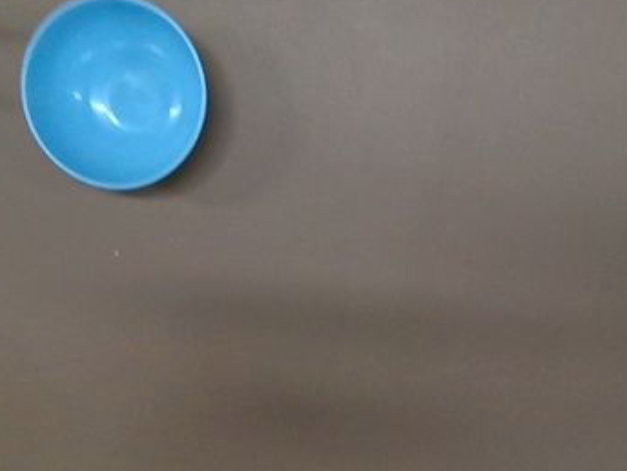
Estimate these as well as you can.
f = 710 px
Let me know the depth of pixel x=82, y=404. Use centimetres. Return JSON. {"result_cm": 60.2}
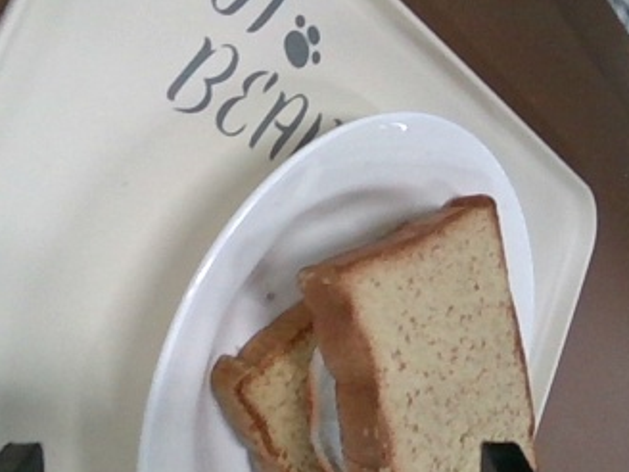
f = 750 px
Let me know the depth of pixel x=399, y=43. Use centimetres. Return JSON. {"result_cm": 32.2}
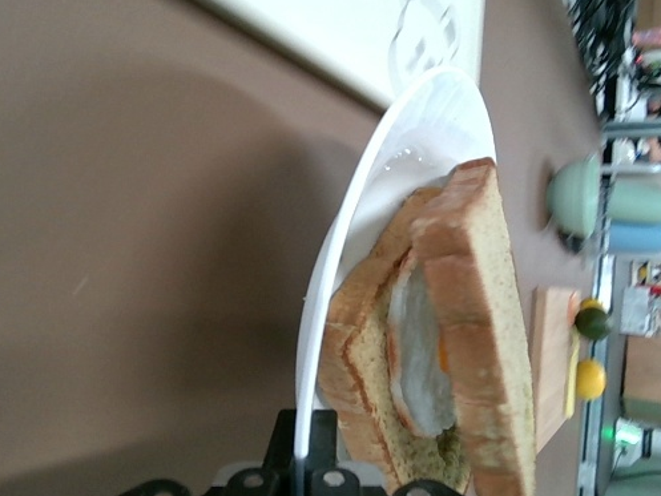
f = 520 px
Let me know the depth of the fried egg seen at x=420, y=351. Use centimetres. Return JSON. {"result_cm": 19.0}
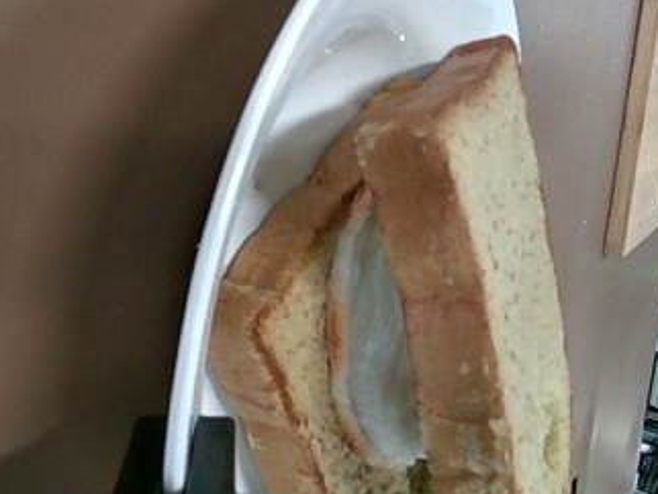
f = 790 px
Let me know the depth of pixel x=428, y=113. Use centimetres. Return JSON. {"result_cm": 15.8}
